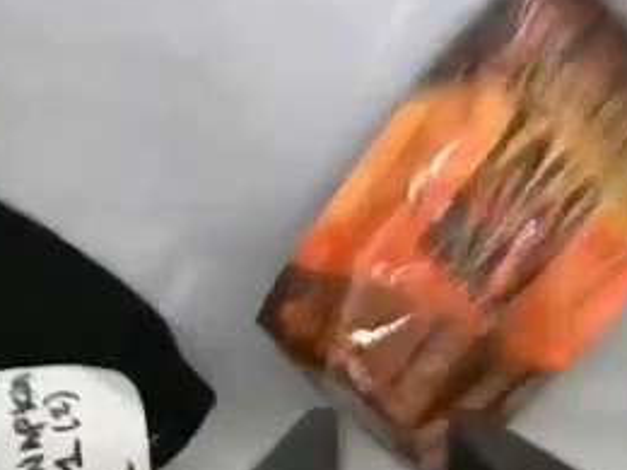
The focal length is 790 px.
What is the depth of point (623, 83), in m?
0.203
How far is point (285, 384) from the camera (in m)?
0.206
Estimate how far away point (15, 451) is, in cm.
17.8
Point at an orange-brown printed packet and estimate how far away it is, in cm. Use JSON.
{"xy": [558, 155], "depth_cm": 20.0}
